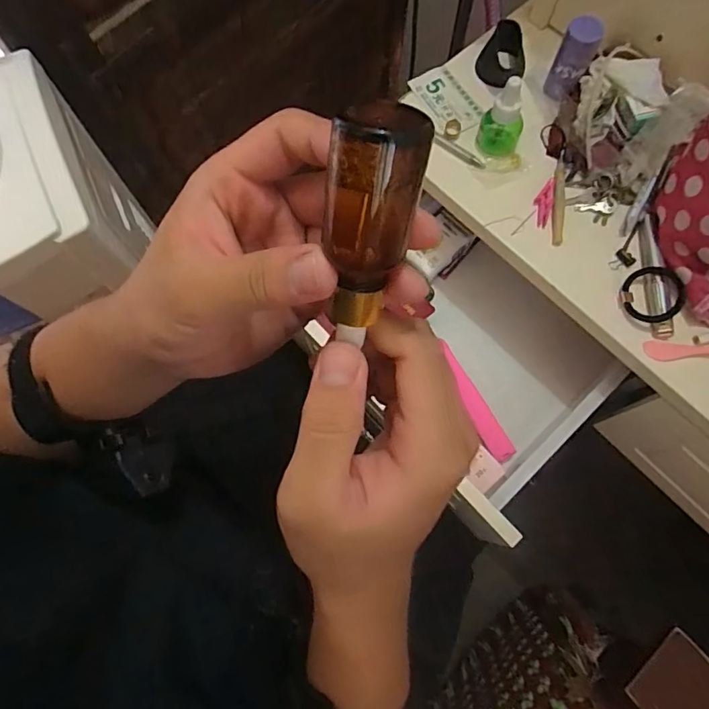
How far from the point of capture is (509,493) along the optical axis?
0.510 metres

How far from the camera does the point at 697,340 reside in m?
0.466

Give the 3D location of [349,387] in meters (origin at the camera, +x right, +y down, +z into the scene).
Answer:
(-0.002, 0.012, 0.175)

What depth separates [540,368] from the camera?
0.632 metres

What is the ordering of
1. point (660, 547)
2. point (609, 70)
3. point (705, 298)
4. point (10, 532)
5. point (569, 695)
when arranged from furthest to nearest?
point (660, 547) → point (569, 695) → point (609, 70) → point (705, 298) → point (10, 532)

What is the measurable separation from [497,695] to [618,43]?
2.884 feet

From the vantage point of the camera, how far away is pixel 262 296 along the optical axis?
0.167 meters

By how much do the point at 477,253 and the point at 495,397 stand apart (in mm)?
202

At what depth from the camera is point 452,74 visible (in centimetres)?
56.9

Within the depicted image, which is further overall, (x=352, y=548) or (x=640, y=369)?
(x=640, y=369)

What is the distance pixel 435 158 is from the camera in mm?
528

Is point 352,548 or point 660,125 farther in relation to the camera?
point 660,125

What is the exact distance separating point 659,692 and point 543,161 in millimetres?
602

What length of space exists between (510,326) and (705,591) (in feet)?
2.387

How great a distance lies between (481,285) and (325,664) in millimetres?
544

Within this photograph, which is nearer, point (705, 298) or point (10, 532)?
point (10, 532)

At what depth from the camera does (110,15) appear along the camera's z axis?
1.993 ft

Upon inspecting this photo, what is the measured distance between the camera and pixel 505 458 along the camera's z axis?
1.847 ft

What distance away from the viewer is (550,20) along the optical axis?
580 mm

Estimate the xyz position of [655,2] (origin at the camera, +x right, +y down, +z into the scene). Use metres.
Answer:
(0.298, -0.349, 0.490)

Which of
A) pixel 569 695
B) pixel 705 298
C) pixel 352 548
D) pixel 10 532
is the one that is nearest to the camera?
pixel 352 548

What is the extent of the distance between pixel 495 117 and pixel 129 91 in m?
0.499

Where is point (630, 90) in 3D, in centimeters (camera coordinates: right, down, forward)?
(28.9, -27.5, 51.7)
